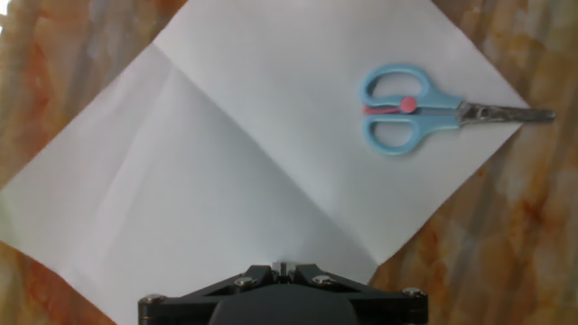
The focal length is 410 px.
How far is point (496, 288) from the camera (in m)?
0.277
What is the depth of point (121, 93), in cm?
25.5
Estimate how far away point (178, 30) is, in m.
0.254
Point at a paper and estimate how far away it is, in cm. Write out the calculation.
Pixel: (213, 174)
Edges: (145, 51), (371, 274)
Apparent span = sqrt((371 - 145)^2 + (274 - 51)^2) = 317 px
Physical span: about 20.3 cm
Distance from the camera = focal length * physical span / apparent span = 410 * 20.3 / 317 = 26.3 cm
